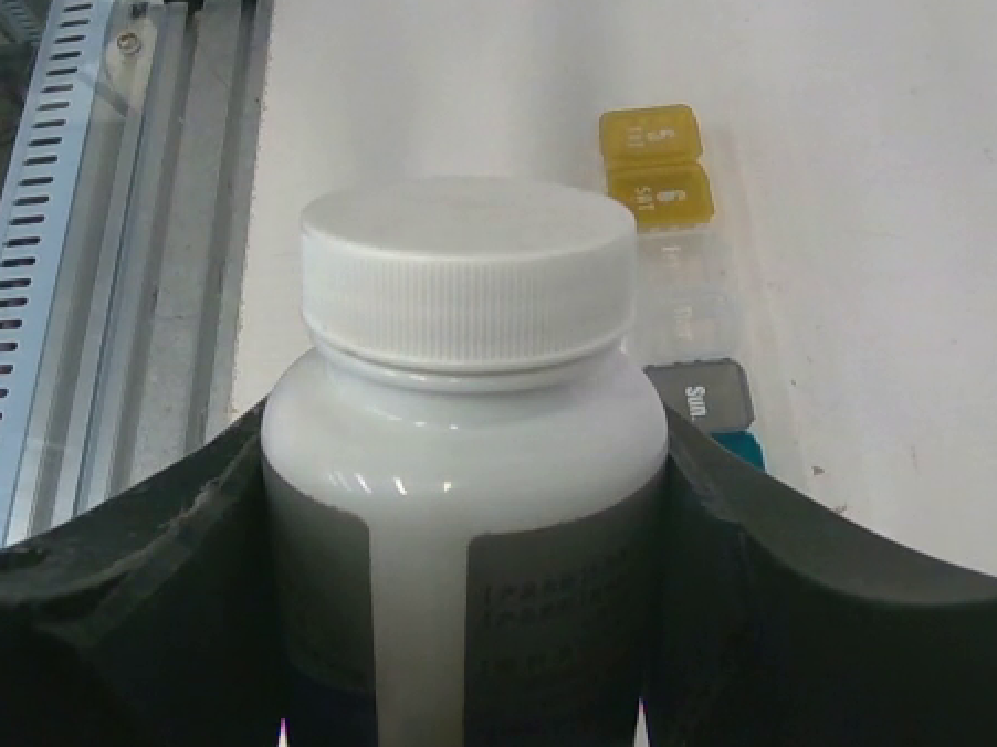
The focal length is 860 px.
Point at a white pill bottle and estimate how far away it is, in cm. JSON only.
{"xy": [467, 496], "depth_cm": 9.2}
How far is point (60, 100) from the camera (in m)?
0.443
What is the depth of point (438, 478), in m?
0.093
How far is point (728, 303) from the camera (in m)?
0.355
